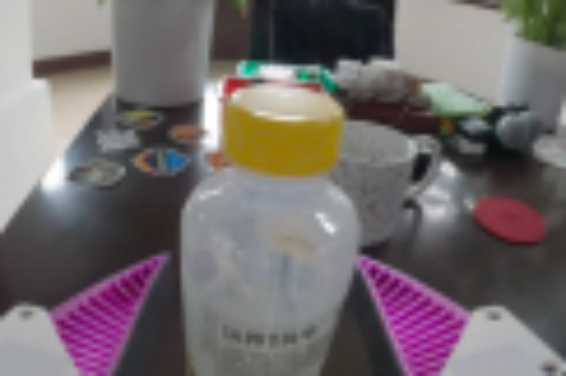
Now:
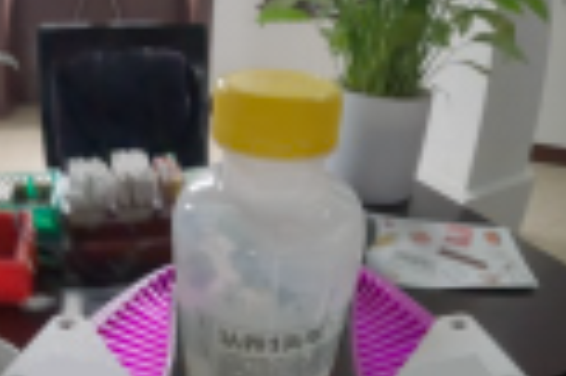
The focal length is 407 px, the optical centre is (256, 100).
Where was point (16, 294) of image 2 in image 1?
hidden
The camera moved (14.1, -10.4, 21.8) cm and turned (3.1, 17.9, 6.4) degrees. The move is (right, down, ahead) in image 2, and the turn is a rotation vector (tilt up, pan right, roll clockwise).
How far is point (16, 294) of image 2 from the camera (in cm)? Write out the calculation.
In image 1: hidden, so can't triangulate
Depth ≈ 28.8 cm
